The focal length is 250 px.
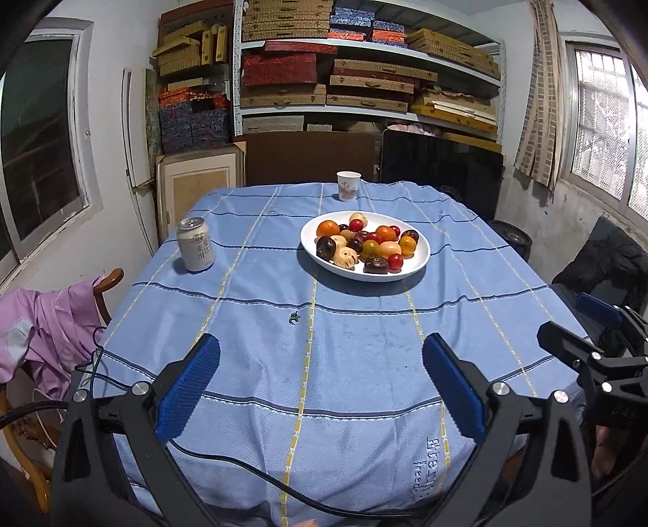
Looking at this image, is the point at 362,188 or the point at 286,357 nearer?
the point at 286,357

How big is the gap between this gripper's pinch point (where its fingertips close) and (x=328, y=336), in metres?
0.201

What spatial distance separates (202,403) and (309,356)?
142 millimetres

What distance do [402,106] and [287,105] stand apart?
2.407ft

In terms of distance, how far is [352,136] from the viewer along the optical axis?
4.626ft

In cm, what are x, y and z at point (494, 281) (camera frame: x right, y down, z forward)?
(35.8, 2.9, 42.1)

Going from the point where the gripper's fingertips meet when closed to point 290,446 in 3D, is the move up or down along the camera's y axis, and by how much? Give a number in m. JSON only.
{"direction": "down", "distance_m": 0.138}

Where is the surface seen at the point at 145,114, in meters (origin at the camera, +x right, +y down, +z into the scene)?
(-1.153, -1.011, 1.108)

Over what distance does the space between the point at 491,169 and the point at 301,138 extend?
54.47 inches

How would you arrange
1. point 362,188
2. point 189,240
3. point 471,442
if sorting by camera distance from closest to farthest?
point 471,442 → point 189,240 → point 362,188

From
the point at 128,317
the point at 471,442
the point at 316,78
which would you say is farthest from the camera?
the point at 316,78

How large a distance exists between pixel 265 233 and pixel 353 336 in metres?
0.336

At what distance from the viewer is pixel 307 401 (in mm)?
240

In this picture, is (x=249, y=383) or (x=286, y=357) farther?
(x=286, y=357)

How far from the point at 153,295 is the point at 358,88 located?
156.5 centimetres

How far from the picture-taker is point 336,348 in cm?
30.6

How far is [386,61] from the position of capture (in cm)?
121.4

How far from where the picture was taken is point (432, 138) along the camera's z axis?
1321 mm

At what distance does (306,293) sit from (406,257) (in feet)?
0.716

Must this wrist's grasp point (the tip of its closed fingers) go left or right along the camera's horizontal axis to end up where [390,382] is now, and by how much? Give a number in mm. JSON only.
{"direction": "right", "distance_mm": 83}

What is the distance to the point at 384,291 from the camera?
403 mm

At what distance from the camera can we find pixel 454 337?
1.029 feet

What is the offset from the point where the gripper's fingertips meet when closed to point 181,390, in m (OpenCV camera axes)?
(-0.048, 0.008, -0.062)

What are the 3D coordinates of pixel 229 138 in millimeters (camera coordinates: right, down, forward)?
(-599, -859, 1424)

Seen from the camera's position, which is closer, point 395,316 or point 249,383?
point 249,383

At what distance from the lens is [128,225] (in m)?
1.201

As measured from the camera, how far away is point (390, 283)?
419mm
